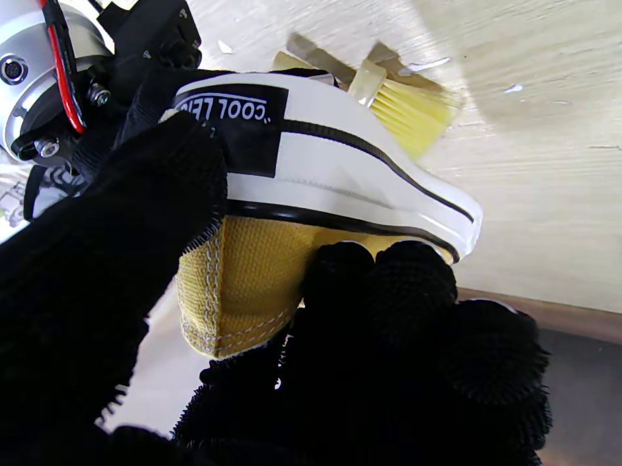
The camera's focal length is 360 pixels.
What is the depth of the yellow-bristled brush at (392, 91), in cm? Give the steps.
True size ≈ 8.5 cm
Edge pixels: (362, 65), (442, 133)
Apparent size = √((442 - 362)² + (133 - 65)²) = 105 px
Distance = focal length · true size / apparent size = 360 · 8.5 / 105 = 29.1 cm
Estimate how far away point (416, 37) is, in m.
0.251
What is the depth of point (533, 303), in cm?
50.7
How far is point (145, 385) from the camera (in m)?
0.818
